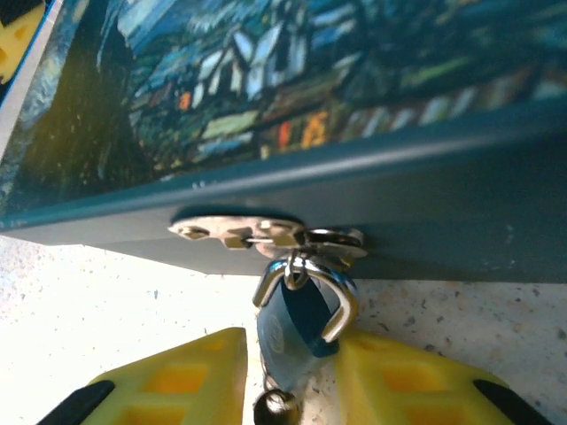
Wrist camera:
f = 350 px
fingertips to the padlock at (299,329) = 0.2 centimeters to the right, 1.2 centimeters up, 0.7 centimeters back
